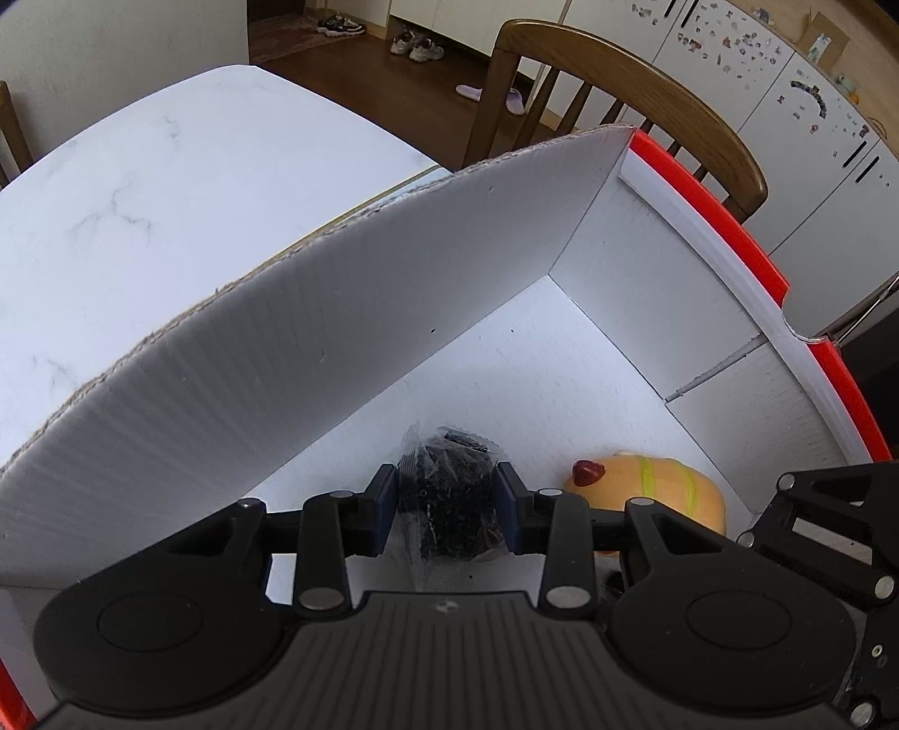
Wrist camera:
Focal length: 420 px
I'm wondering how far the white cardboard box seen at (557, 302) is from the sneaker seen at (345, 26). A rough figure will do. 2558 mm
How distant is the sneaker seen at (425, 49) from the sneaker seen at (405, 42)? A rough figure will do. 127 mm
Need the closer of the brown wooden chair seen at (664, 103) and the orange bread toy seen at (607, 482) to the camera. the orange bread toy
